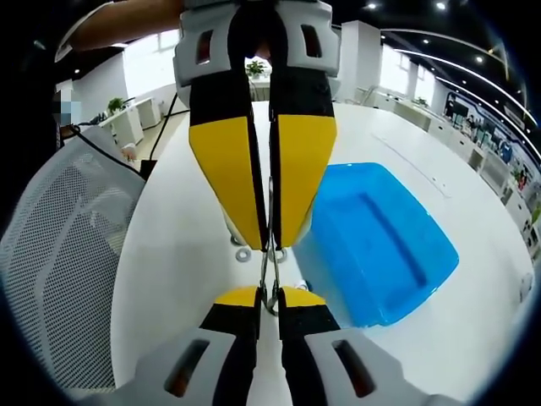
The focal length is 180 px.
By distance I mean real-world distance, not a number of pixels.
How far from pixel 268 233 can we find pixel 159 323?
14.5cm

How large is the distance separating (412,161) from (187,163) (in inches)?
20.45

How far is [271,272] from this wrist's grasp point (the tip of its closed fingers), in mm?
32

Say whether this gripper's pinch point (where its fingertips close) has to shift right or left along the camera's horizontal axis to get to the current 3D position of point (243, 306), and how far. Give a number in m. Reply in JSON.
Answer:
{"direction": "left", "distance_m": 0.018}

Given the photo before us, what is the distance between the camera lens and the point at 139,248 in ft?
0.55

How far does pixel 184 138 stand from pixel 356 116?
0.63m

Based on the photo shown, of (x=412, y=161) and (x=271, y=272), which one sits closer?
(x=271, y=272)

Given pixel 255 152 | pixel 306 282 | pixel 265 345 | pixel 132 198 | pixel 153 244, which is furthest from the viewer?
pixel 132 198

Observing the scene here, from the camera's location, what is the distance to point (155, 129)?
3.08 m

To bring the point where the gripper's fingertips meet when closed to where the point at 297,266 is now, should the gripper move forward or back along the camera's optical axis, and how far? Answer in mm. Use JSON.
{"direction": "forward", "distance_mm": 36}

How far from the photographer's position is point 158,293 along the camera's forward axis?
0.13 meters

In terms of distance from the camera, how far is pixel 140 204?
0.740ft

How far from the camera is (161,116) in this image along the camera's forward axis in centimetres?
356.6

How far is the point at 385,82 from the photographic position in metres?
3.11

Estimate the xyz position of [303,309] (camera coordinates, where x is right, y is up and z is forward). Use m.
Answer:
(0.015, -0.050, 0.076)

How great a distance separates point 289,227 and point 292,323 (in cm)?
4.4

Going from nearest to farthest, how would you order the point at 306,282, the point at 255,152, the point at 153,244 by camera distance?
1. the point at 255,152
2. the point at 306,282
3. the point at 153,244

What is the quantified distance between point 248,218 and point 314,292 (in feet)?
0.39

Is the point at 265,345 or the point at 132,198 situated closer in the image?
the point at 265,345

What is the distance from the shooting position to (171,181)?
0.876ft

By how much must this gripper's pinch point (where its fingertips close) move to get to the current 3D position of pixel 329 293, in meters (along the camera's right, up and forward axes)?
(0.047, -0.016, 0.015)

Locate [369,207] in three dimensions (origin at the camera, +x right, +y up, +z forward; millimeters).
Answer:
(131, -1, 216)

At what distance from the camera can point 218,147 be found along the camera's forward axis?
2.11 inches

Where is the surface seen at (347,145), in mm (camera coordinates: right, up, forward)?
(174, 142, 369)

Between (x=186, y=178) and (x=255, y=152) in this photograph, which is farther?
(x=186, y=178)

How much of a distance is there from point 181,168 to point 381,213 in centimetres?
33.4

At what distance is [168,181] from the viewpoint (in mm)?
267
